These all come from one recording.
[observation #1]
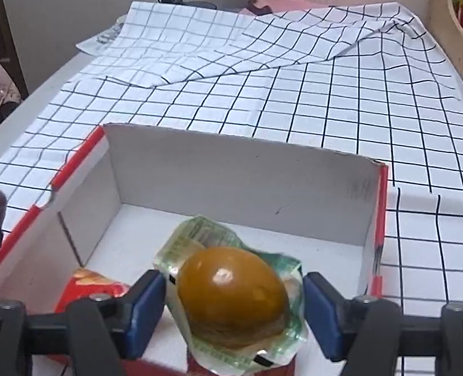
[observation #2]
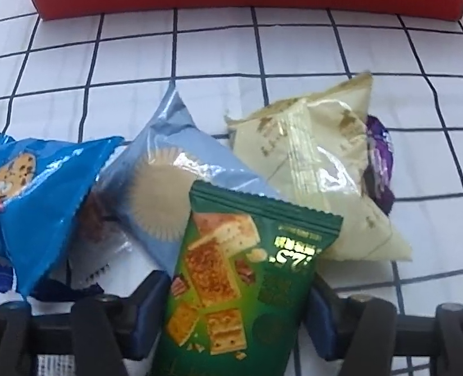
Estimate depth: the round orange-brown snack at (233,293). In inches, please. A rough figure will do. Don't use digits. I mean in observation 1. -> five inches
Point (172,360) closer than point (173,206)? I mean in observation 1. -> yes
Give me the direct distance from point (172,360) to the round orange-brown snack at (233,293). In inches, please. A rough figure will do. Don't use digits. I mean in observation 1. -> nine inches
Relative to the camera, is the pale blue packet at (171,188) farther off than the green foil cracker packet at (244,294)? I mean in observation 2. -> yes
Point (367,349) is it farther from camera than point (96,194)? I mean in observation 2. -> no
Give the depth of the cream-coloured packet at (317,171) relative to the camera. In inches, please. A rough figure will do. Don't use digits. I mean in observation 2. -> six inches
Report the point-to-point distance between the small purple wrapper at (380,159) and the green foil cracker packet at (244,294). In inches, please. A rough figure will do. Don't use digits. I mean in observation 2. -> three inches
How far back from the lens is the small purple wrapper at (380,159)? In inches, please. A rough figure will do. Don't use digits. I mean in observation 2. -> six inches
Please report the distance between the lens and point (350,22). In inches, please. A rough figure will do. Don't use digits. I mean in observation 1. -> thirty-one inches
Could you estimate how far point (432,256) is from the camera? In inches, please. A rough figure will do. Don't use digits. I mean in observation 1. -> fifteen inches
